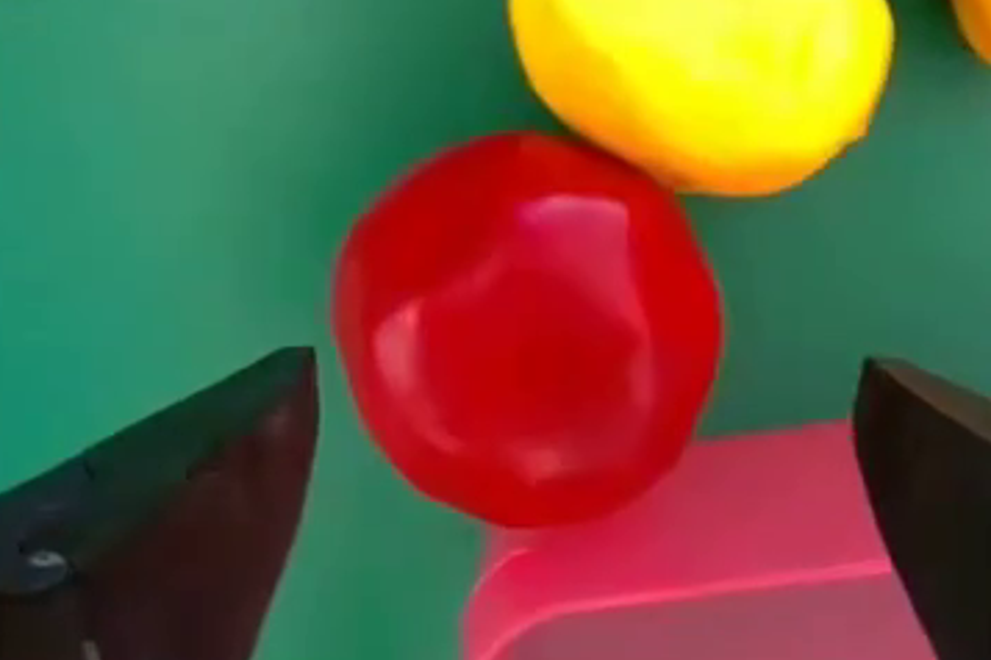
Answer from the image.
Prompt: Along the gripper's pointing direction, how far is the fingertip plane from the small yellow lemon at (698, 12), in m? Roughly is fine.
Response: 0.05 m

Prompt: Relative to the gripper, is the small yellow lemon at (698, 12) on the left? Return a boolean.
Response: false

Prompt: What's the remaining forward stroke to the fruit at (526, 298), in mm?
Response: 25 mm

